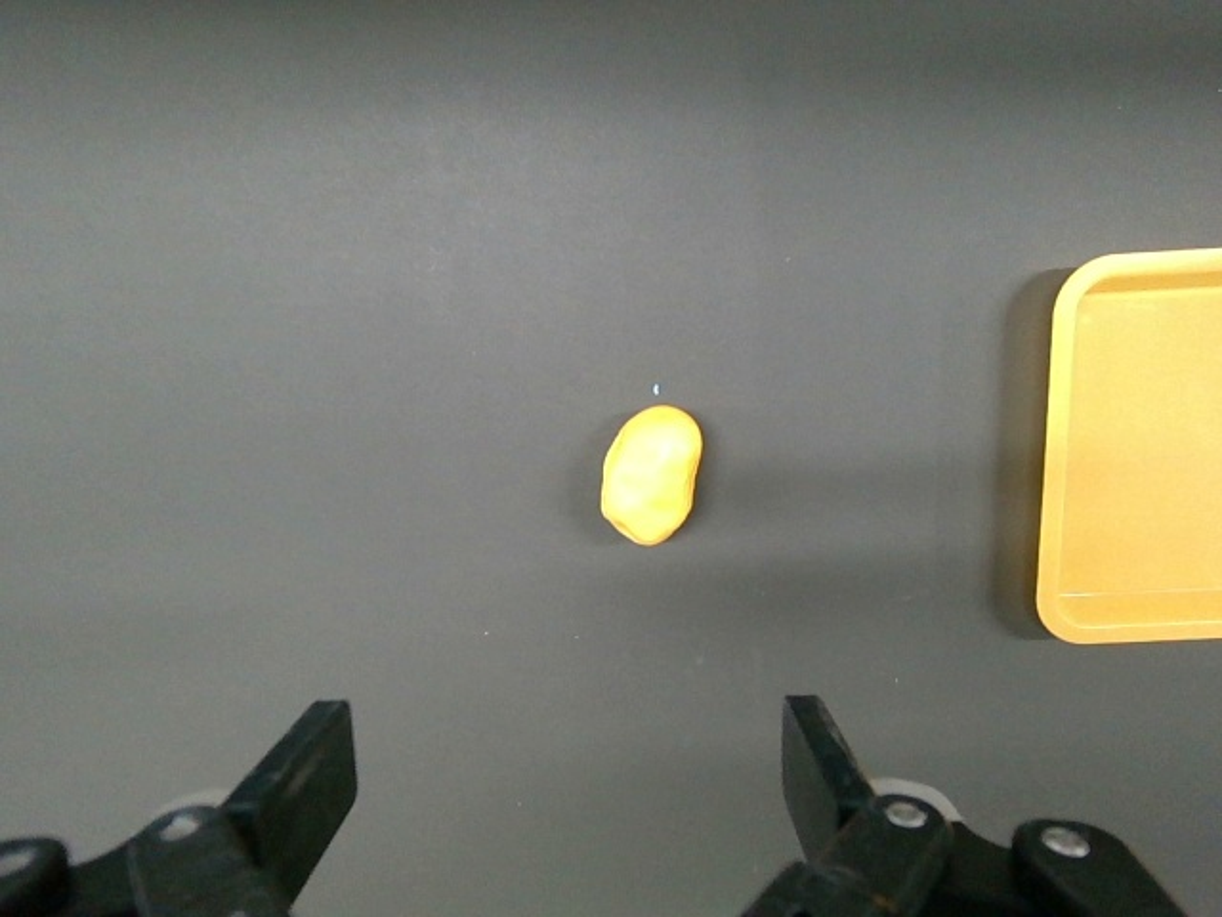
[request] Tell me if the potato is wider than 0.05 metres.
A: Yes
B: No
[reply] A
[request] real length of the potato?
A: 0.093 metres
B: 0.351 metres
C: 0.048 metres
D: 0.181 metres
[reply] A
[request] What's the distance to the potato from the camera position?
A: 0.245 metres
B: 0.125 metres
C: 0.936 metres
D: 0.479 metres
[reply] D
